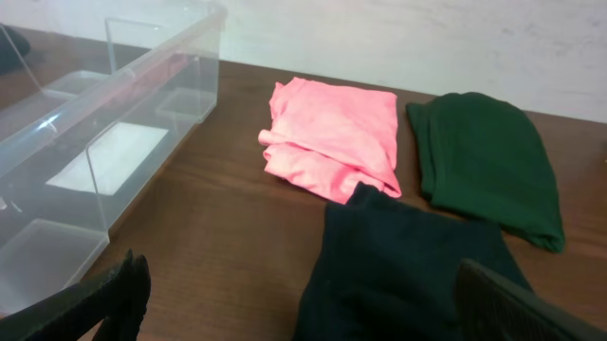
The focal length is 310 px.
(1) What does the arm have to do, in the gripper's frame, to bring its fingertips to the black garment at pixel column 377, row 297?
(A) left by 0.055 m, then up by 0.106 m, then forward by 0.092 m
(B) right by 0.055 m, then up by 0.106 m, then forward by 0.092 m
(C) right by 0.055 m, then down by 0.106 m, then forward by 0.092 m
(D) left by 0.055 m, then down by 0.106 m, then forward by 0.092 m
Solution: (C)
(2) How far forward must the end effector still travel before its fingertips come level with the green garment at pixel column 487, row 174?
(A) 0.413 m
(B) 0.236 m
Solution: (B)
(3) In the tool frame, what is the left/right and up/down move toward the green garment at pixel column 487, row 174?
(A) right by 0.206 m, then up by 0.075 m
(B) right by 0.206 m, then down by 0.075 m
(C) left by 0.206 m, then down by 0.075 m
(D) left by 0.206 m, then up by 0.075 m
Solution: (B)
